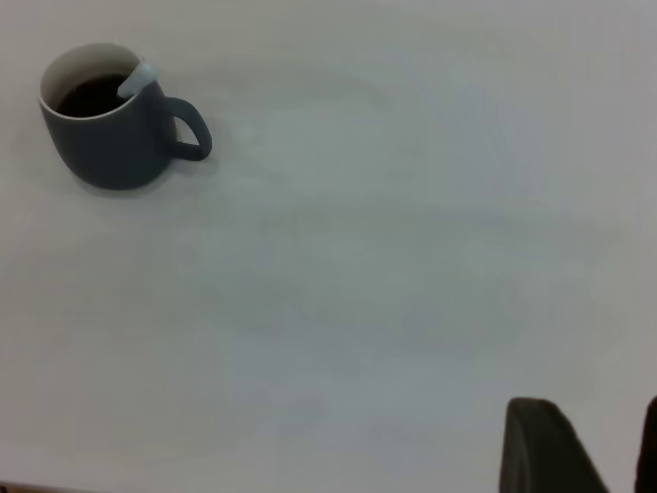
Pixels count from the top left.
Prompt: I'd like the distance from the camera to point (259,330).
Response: 521 mm.

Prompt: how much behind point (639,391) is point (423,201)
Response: 85 mm.

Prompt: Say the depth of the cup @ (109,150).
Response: 535 mm.

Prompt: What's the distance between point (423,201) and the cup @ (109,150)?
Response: 255 mm.

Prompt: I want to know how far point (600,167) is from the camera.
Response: 596 mm.

